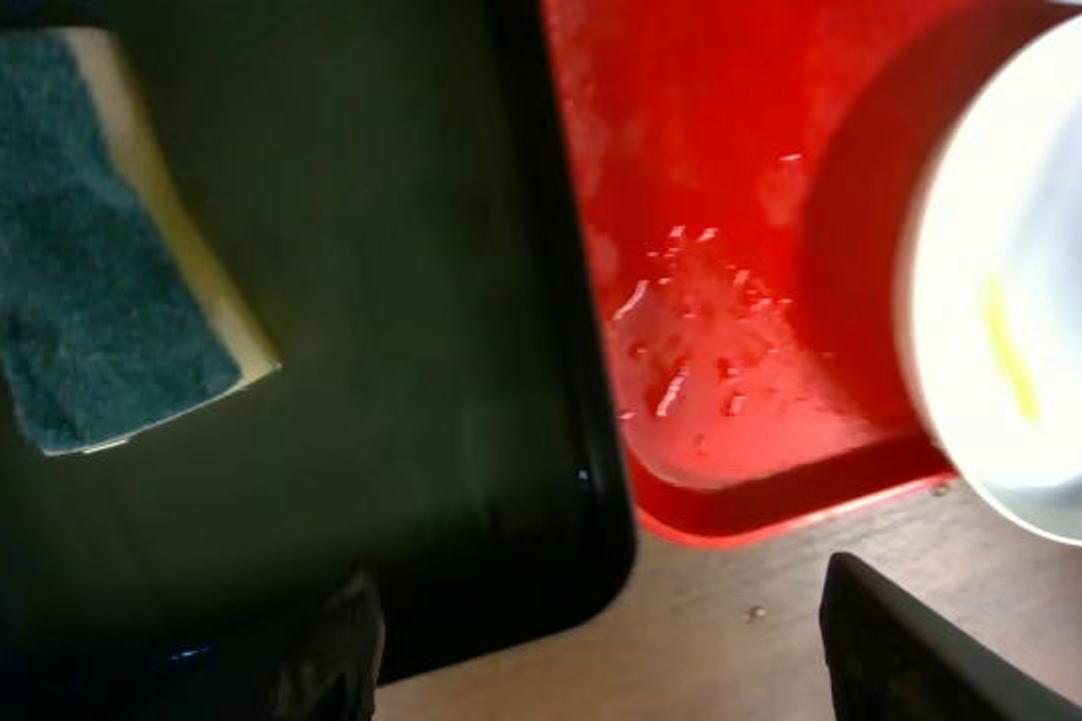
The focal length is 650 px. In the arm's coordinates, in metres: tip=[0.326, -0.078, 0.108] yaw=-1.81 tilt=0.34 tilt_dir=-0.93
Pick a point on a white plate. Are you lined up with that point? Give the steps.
White plate: pixel (1074, 307)
Going straight down, the gripper lands at: (524, 396)
Error right in the image ~ 0.209 m
Error up in the image ~ 0.026 m
Image right, in the arm's axes = (cos(yaw), sin(yaw)) = (cos(-1.81), sin(-1.81)) = (-0.237, -0.972)
Image up, in the arm's axes = (-sin(yaw), cos(yaw)) = (0.972, -0.237)
Move = error right * image right + error up * image up = 0.209 * (-0.237, -0.972) + 0.026 * (0.972, -0.237) = (-0.024, -0.209) m
Goal = tip + move = (0.326, -0.078) + (-0.024, -0.209) = (0.302, -0.287) m
Length of the move = sqrt((-0.024)**2 + (-0.209)**2) = 0.210 m
Lined up (within 0.02 m)? 0.210 >= 0.02, so no
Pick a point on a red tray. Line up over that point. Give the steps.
Red tray: pixel (758, 111)
Going straight down, the gripper lands at: (524, 396)
Error right in the image ~ 0.076 m
Error up in the image ~ 0.091 m
Image right, in the arm's axes = (cos(yaw), sin(yaw)) = (cos(-1.81), sin(-1.81)) = (-0.237, -0.972)
Image up, in the arm's axes = (-sin(yaw), cos(yaw)) = (0.972, -0.237)
Move = error right * image right + error up * image up = 0.076 * (-0.237, -0.972) + 0.091 * (0.972, -0.237) = (0.070, -0.095) m
Goal = tip + move = (0.326, -0.078) + (0.070, -0.095) = (0.396, -0.173) m
Length of the move = sqrt(0.070**2 + (-0.095)**2) = 0.118 m
Lined up to begin with (within 0.02 m)? 0.118 >= 0.02, so no
